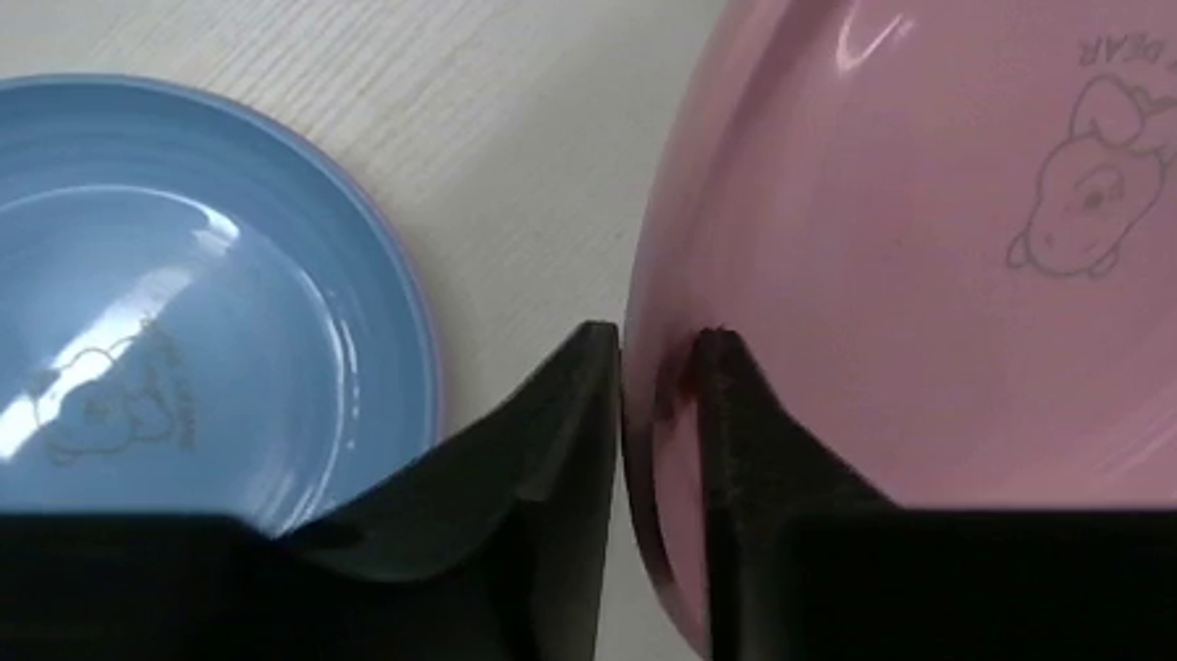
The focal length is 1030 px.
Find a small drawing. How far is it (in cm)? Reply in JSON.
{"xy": [1107, 171], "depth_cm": 17.6}
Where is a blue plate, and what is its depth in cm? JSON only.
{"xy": [145, 305], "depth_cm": 32.0}
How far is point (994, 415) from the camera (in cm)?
19.5
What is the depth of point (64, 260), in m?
0.313
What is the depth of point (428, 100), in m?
0.363
